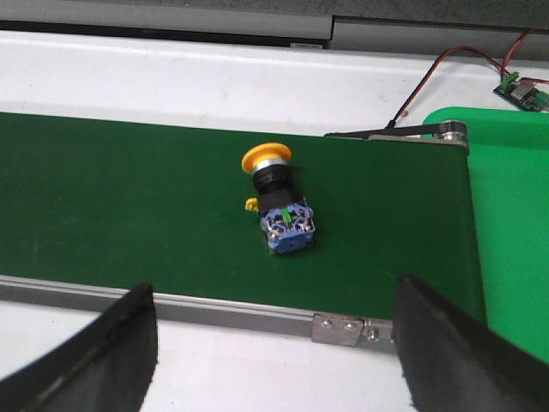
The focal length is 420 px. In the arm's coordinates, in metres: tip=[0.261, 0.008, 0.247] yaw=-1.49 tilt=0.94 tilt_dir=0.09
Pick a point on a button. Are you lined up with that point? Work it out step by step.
Button: pixel (280, 204)
Spot straight below the gripper: (289, 401)
Offset right in the picture ≈ -0.002 m
Offset up in the picture ≈ 0.116 m
Picture right, in the arm's axes = (cos(yaw), sin(yaw)) = (cos(-1.49), sin(-1.49)) = (0.081, -0.997)
Picture up, in the arm's axes = (-sin(yaw), cos(yaw)) = (0.997, 0.081)
Move = offset right · picture right + offset up · picture up = -0.002 · (0.081, -0.997) + 0.116 · (0.997, 0.081) = (0.115, 0.011) m
Target = tip + move = (0.261, 0.008) + (0.115, 0.011) = (0.376, 0.019) m
Length of the move = √(0.115² + 0.011²) = 0.116 m
Lined up (within 0.02 m)? 0.116 ≥ 0.02, so no
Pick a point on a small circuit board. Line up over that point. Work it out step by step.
Small circuit board: pixel (521, 93)
Spot straight below the gripper: (289, 401)
Offset right in the picture ≈ 0.251 m
Offset up in the picture ≈ 0.293 m
Picture right, in the arm's axes = (cos(yaw), sin(yaw)) = (cos(-1.49), sin(-1.49)) = (0.081, -0.997)
Picture up, in the arm's axes = (-sin(yaw), cos(yaw)) = (0.997, 0.081)
Move = offset right · picture right + offset up · picture up = 0.251 · (0.081, -0.997) + 0.293 · (0.997, 0.081) = (0.312, -0.227) m
Target = tip + move = (0.261, 0.008) + (0.312, -0.227) = (0.573, -0.219) m
Length of the move = √(0.312² + (-0.227)²) = 0.386 m
Lined up before moving (within 0.02 m)? 0.386 ≥ 0.02, so no
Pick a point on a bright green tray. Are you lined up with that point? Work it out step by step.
Bright green tray: pixel (506, 232)
Spot straight below the gripper: (289, 401)
Offset right in the picture ≈ 0.193 m
Offset up in the picture ≈ 0.139 m
Picture right, in the arm's axes = (cos(yaw), sin(yaw)) = (cos(-1.49), sin(-1.49)) = (0.081, -0.997)
Picture up, in the arm's axes = (-sin(yaw), cos(yaw)) = (0.997, 0.081)
Move = offset right · picture right + offset up · picture up = 0.193 · (0.081, -0.997) + 0.139 · (0.997, 0.081) = (0.154, -0.181) m
Target = tip + move = (0.261, 0.008) + (0.154, -0.181) = (0.415, -0.173) m
Length of the move = √(0.154² + (-0.181)²) = 0.238 m
Lined up (within 0.02 m)? 0.238 ≥ 0.02, so no
